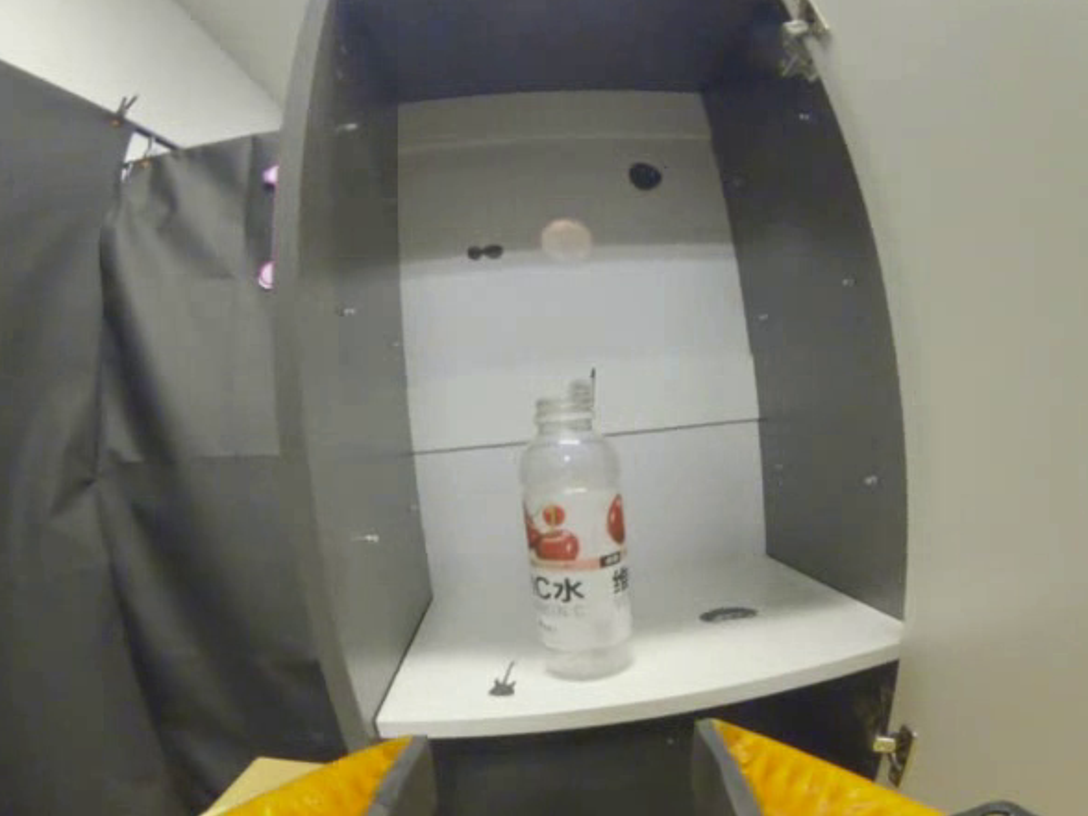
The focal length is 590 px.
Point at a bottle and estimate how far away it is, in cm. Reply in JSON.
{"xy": [574, 515], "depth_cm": 36.3}
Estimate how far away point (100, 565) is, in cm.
81.9
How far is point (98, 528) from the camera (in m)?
0.84
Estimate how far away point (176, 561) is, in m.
0.86
